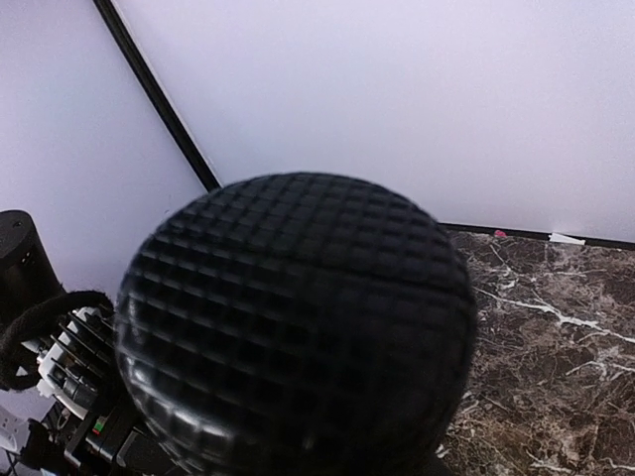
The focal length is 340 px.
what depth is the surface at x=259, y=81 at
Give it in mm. 593 millimetres.
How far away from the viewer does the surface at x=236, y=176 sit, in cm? 85.7 centimetres.
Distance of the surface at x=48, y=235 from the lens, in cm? 60.3 centimetres.
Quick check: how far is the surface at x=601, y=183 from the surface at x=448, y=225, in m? 0.284 metres.
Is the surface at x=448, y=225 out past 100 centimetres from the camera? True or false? False.
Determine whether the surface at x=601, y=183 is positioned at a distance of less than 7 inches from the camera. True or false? False.
